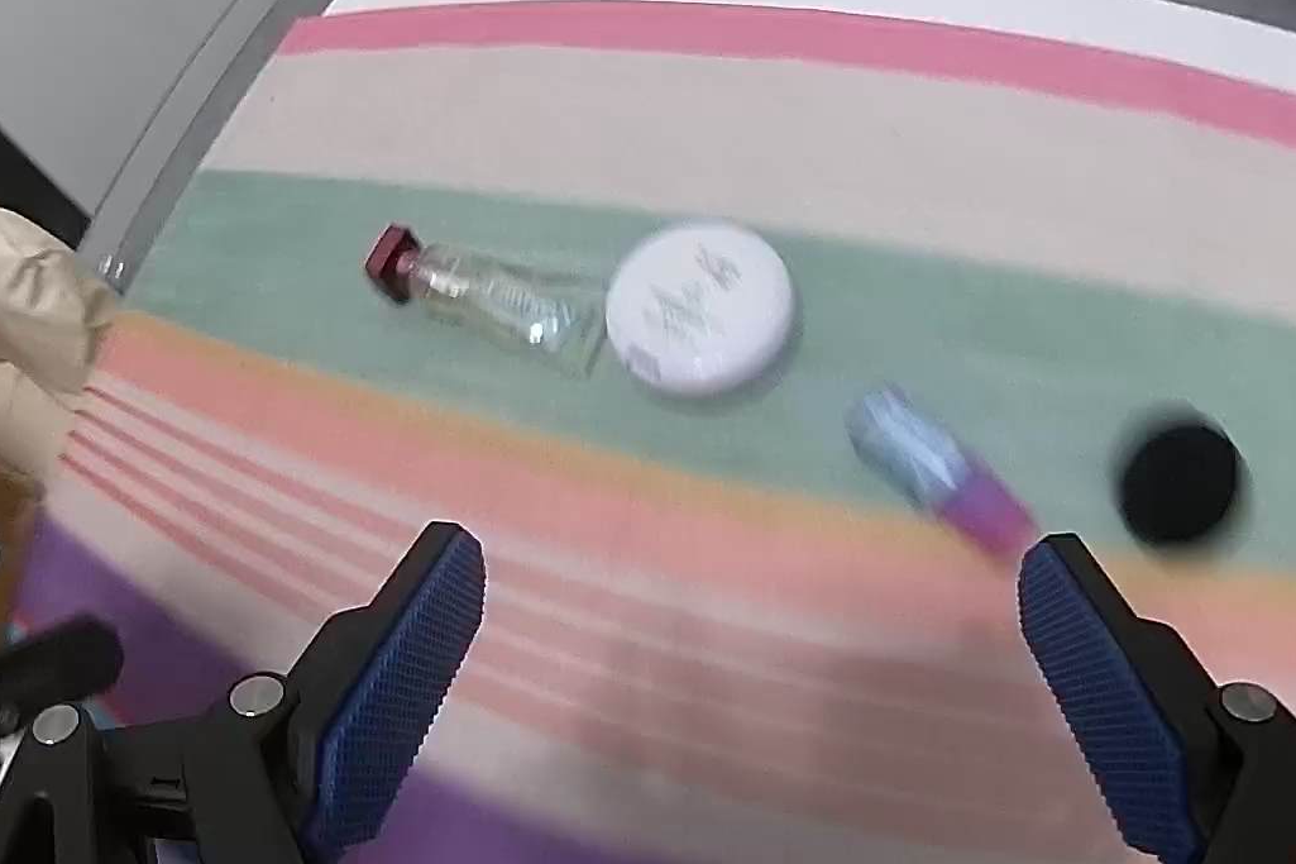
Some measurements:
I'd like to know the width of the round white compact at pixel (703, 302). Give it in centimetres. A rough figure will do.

Roughly 6 centimetres

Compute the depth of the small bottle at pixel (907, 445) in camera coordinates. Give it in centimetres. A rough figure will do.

Roughly 22 centimetres

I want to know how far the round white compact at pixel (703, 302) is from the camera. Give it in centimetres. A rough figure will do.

Roughly 25 centimetres

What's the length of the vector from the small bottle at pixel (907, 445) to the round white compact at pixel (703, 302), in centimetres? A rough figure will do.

Roughly 8 centimetres

